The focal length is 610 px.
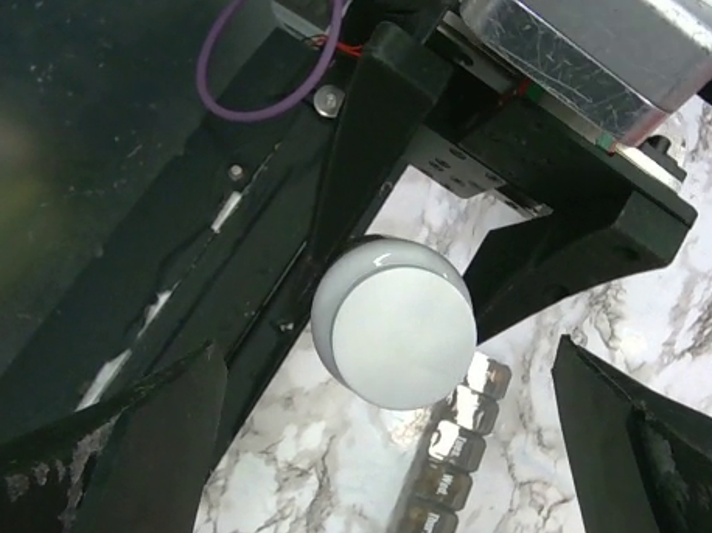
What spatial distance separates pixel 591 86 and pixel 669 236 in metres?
0.073

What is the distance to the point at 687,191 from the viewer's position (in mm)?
546

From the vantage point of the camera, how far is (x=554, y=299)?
191 mm

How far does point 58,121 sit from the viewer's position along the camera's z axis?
1.629ft

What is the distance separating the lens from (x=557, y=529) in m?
0.450

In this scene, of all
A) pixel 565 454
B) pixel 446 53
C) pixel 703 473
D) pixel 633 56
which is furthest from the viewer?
pixel 565 454

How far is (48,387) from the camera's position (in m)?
0.441

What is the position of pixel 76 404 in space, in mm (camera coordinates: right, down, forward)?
(-194, 97, 440)

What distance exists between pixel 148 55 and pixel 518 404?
1.359 feet

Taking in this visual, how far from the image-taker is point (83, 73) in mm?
510

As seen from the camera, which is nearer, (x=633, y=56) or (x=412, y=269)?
(x=633, y=56)

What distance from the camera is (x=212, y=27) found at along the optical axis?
0.534 metres

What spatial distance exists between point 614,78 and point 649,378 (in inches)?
18.12

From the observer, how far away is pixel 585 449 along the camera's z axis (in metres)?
0.115

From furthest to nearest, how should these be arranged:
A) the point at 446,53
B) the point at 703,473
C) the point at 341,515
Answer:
the point at 341,515 → the point at 446,53 → the point at 703,473

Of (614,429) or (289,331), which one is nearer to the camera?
(614,429)

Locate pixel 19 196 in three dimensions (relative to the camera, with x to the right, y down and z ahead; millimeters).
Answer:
(-250, -52, 477)

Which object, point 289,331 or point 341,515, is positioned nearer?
point 341,515

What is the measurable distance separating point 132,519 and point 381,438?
369 mm

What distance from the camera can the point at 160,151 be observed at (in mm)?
499

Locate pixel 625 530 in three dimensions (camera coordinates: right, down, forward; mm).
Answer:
(43, 42, 93)

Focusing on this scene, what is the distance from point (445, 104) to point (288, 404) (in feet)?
1.056

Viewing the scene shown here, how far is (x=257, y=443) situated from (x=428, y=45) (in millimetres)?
355
